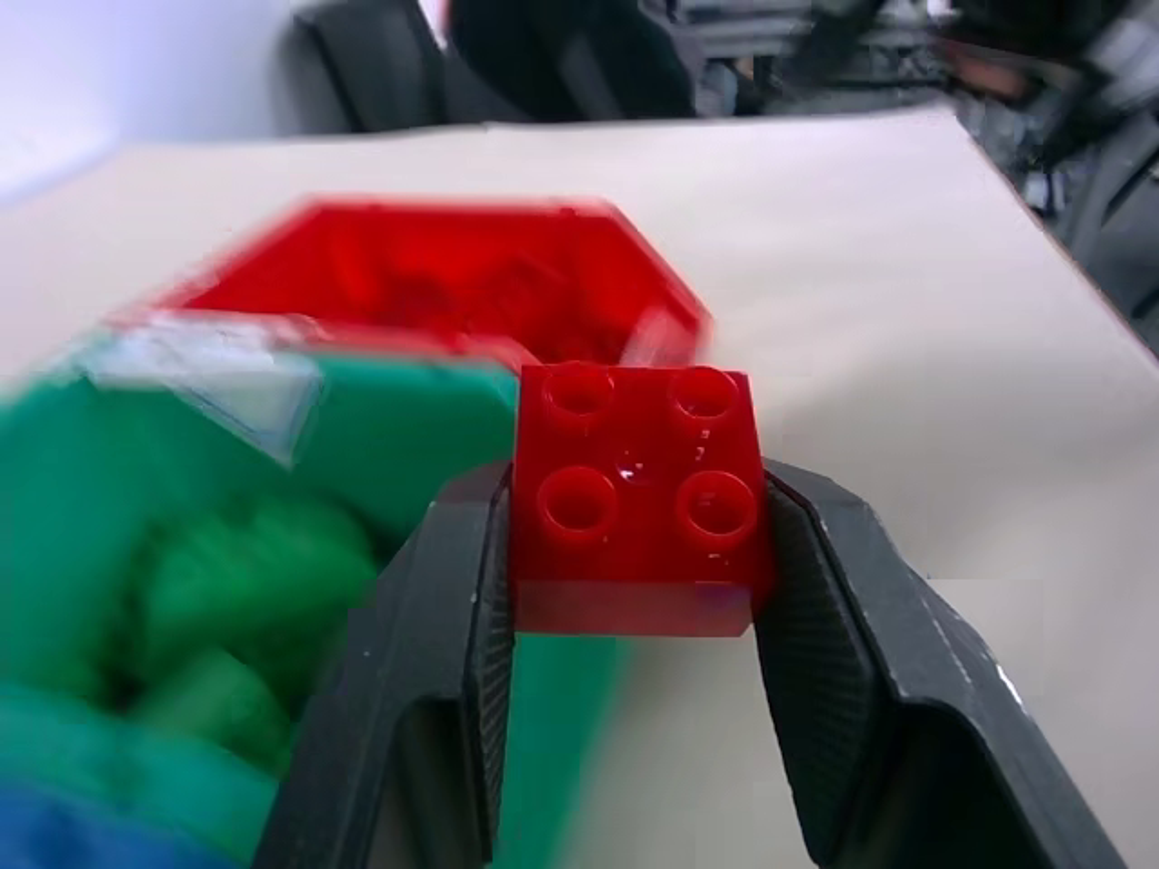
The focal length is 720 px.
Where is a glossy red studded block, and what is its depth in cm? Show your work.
Location: (636, 498)
Edges: (640, 634), (645, 366)
Apparent size = sqrt((645 - 640)**2 + (634 - 366)**2) = 268 px
True size ~ 3.7 cm
Depth = focal length * true size / apparent size = 720 * 3.7 / 268 = 9.9 cm
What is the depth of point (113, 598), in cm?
19.3
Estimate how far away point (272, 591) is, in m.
0.19
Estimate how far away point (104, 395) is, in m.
0.20
